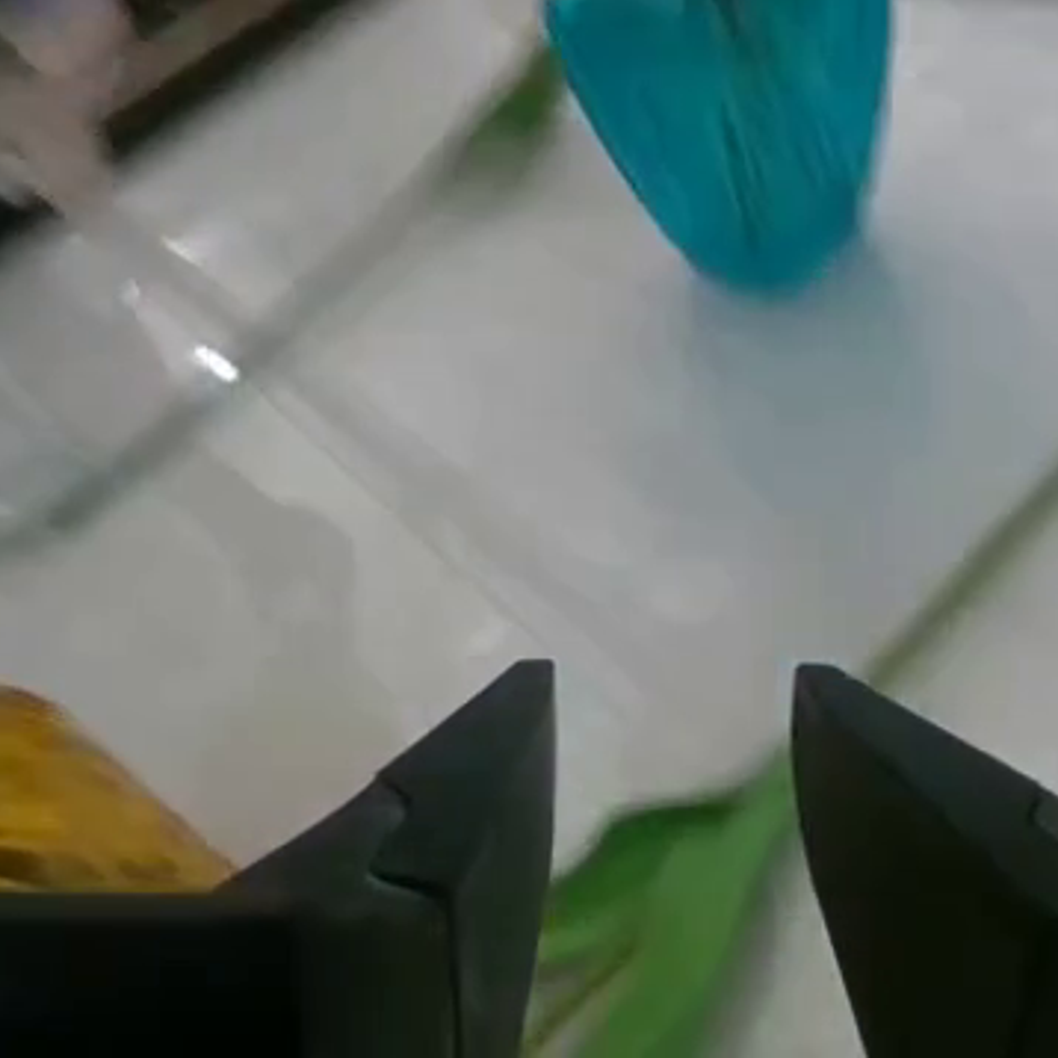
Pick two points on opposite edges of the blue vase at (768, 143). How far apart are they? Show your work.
True size ≈ 7.5 cm
Endpoints: (604, 143), (876, 143)
Size in the image = 876 - 604 = 272 px
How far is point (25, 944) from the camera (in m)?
0.03
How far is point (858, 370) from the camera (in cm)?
25.1
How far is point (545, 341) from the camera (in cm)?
30.6
